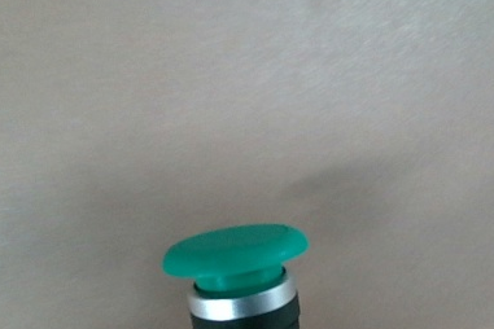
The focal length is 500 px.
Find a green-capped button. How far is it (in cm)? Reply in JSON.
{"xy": [237, 259], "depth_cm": 12.6}
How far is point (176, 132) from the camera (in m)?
0.176
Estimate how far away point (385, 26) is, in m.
0.172
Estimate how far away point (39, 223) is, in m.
0.180
